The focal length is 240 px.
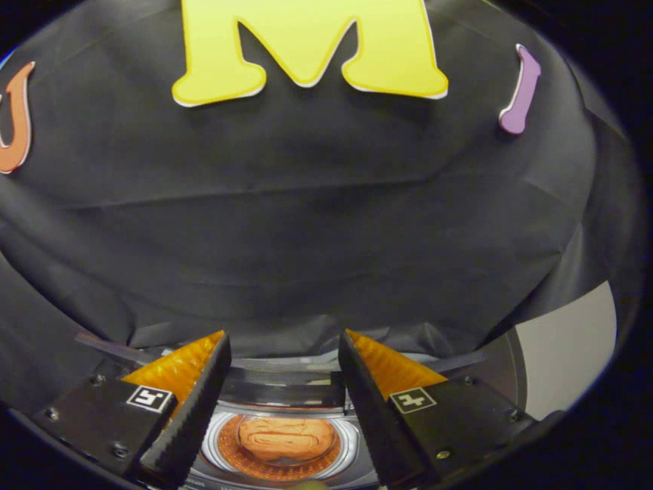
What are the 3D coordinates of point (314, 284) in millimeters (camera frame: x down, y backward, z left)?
(121, -643, 30)

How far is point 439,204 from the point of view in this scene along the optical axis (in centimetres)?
45.8

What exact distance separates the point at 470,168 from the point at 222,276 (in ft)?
2.032

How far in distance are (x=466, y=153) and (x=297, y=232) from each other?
1.212ft

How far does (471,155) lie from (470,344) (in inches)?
38.49

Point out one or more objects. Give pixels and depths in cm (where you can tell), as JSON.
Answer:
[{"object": "washing machine", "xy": [281, 482]}, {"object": "lid", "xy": [284, 388]}, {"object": "black cloth wall", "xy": [284, 214], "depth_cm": 41.4}, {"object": "orange garment", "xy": [284, 437]}]

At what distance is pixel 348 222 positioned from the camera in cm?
45.8

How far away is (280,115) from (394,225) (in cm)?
32.8

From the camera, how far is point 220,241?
44.5 centimetres

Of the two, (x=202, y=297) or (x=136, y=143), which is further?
(x=202, y=297)

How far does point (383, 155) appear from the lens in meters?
0.342

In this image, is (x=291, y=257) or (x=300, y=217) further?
(x=291, y=257)

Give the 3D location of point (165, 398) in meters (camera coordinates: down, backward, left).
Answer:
(0.068, -0.057, 0.057)

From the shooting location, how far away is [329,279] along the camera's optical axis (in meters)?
0.632

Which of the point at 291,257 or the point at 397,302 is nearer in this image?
the point at 291,257

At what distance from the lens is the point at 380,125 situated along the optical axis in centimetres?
29.8

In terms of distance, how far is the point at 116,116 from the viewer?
0.635 ft

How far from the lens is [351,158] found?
1.113 ft
